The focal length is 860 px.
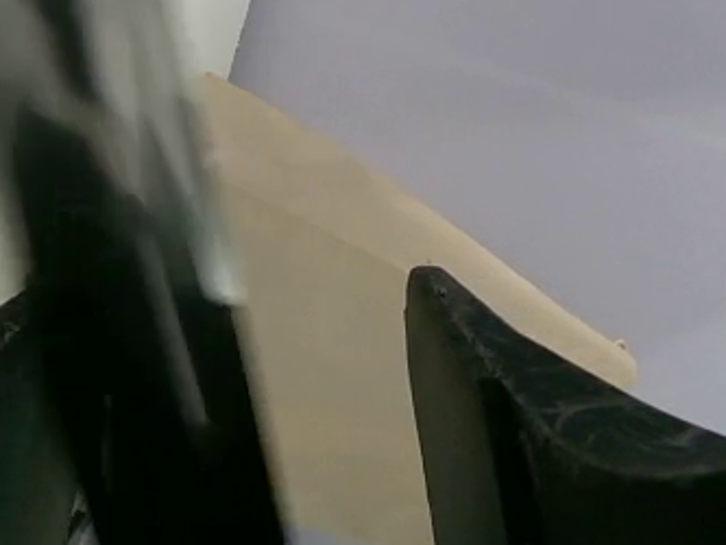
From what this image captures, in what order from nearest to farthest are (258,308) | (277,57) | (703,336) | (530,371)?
(530,371)
(258,308)
(277,57)
(703,336)

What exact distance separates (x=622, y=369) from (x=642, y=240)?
54.0 cm

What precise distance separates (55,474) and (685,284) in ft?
3.05

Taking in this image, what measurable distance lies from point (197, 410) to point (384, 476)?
0.40m

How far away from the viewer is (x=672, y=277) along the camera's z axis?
96.2 centimetres

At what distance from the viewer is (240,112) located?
540mm

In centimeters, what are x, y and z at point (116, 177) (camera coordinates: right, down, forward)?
(-3.7, -1.4, 12.5)

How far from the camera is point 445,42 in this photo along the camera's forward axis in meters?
0.90

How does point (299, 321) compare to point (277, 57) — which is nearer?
point (299, 321)

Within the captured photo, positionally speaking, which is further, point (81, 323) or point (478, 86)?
point (478, 86)

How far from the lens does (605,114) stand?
92.2 centimetres

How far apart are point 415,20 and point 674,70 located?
27.8cm

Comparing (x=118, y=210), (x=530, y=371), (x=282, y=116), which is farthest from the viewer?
(x=282, y=116)

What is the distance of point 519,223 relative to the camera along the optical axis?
944mm

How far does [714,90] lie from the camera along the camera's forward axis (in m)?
0.92

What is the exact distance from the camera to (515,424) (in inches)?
3.26

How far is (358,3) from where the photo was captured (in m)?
0.89

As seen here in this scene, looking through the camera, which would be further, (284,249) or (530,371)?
(284,249)

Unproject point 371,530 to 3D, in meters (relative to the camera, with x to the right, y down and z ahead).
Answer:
(0.004, 0.157, 0.545)

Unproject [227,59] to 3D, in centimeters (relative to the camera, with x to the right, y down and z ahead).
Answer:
(-13.3, -20.9, 82.1)

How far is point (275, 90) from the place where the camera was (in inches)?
35.61

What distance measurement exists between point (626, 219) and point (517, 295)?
516 mm

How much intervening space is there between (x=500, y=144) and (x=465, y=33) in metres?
0.12
